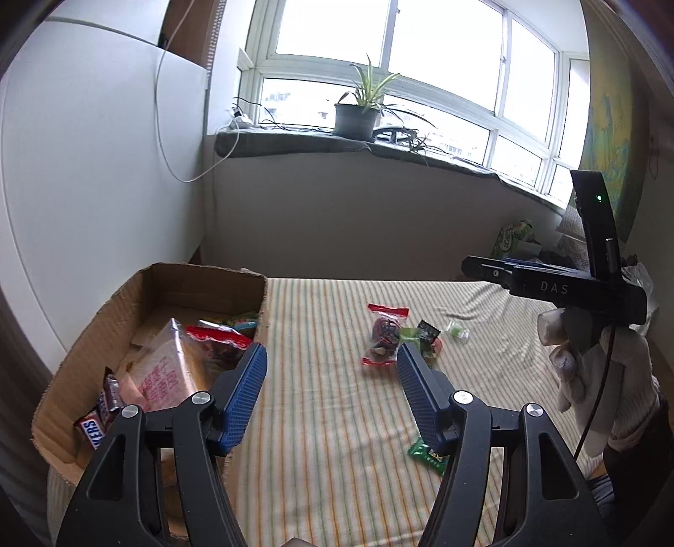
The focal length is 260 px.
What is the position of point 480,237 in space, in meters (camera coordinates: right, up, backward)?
(0.598, 0.168, -0.912)

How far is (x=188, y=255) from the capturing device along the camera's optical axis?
0.619m

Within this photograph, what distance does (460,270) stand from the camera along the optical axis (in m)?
0.989

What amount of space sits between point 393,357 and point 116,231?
419mm

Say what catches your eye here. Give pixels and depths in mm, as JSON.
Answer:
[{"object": "red-topped bag", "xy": [214, 340], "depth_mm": 193}, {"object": "cardboard box", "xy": [159, 290], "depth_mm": 282}]

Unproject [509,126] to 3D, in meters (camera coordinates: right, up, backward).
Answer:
(1.300, 1.118, -1.312)

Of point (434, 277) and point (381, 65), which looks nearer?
point (434, 277)

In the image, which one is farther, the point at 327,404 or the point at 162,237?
the point at 162,237

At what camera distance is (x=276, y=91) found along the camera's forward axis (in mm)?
1130

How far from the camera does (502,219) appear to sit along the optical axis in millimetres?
874

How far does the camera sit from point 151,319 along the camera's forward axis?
262 millimetres

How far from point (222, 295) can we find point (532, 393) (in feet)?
1.375

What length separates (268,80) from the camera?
1085 mm

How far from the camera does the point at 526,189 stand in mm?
827

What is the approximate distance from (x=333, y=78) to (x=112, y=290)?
1.443 m

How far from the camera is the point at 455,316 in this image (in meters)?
0.361

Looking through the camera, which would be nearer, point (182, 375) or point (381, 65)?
point (182, 375)

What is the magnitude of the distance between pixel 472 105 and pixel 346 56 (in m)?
0.879
